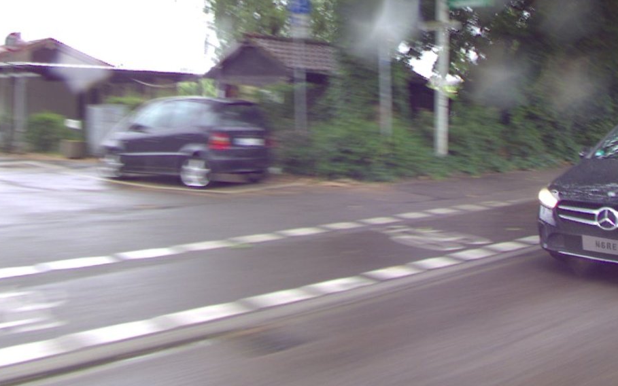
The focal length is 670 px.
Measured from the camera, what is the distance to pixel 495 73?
1766cm

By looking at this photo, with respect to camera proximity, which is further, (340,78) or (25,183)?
(340,78)

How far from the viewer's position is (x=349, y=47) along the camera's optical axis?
519 inches

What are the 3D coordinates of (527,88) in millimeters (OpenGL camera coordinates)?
(5358, 2497, -16792)

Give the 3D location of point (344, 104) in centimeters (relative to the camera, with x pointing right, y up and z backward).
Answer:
(70, 169, -1350)

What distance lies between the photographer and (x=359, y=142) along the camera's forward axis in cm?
1239

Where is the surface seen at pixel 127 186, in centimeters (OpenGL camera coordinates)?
(-280, 9, -1030)

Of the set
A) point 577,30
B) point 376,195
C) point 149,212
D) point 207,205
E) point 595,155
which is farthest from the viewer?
point 577,30

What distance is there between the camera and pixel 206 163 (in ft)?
37.8

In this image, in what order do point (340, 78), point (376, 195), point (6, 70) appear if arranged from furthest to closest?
point (6, 70)
point (340, 78)
point (376, 195)

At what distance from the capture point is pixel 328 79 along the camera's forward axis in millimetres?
16324

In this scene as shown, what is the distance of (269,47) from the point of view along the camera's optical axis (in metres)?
16.3

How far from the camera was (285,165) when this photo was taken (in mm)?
13470

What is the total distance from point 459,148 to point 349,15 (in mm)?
3584

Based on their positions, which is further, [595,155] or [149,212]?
[149,212]

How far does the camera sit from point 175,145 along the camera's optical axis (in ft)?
39.3

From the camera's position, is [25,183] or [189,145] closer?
[25,183]

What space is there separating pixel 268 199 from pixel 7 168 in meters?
6.52

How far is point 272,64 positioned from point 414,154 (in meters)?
5.47

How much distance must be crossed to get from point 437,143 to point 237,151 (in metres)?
4.88

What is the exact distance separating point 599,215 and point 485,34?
43.1ft

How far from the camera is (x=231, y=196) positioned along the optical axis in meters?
9.48

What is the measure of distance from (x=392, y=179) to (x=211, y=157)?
10.5 feet
